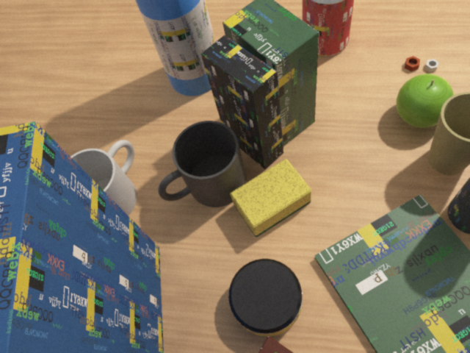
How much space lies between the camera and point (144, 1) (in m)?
0.52

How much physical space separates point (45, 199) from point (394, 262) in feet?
1.29

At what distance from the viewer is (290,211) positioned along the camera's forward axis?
0.55m

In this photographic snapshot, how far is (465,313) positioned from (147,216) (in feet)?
1.34

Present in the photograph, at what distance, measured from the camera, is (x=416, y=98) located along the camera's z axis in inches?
21.41

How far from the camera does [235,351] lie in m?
0.49

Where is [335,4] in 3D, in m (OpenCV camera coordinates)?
(0.138, -0.236, 0.578)

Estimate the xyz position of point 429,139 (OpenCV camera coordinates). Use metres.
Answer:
(0.268, -0.051, 0.581)

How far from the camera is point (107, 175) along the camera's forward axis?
0.61 metres

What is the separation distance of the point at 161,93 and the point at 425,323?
0.50m

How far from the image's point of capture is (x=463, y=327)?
0.46m

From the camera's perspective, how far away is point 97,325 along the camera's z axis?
0.34 m

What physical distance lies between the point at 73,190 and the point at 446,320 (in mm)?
413

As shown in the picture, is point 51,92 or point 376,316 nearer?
point 376,316

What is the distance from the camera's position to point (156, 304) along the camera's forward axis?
0.51 m

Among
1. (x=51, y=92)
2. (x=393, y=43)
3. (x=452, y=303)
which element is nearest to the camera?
(x=452, y=303)

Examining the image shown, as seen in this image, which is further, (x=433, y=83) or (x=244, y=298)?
(x=433, y=83)
